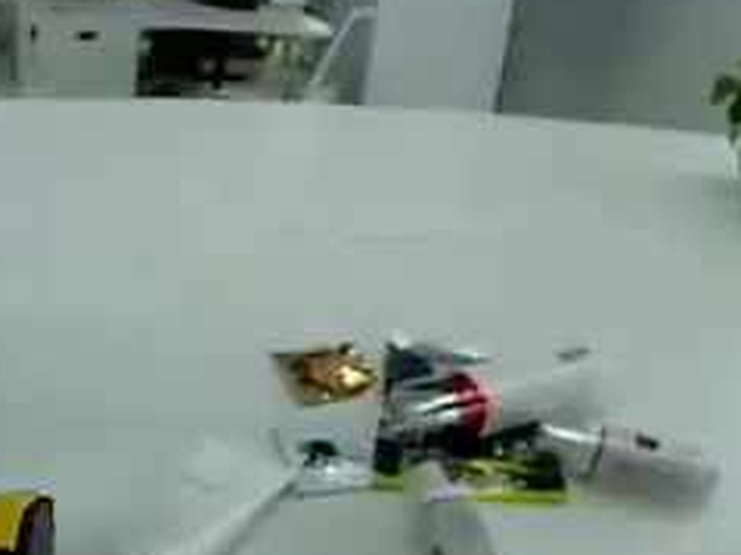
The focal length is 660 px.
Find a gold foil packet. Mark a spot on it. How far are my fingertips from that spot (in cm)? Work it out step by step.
Where the fingertips would meet: pixel (404, 457), depth ≈ 12.4 cm
Gold foil packet: pixel (330, 373), depth ≈ 44.7 cm
Ahead = object depth - fingertip depth = 44.7 - 12.4 = 32.3 cm
Right of the fingertips ≈ -5.8 cm
Down from the fingertips ≈ 6.8 cm
Total distance = √(ahead² + right² + down²) = √(32.3² + (-5.8)² + 6.8²) = 33.5 cm
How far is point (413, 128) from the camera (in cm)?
118.8
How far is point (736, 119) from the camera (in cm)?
113.3
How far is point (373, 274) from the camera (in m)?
0.607
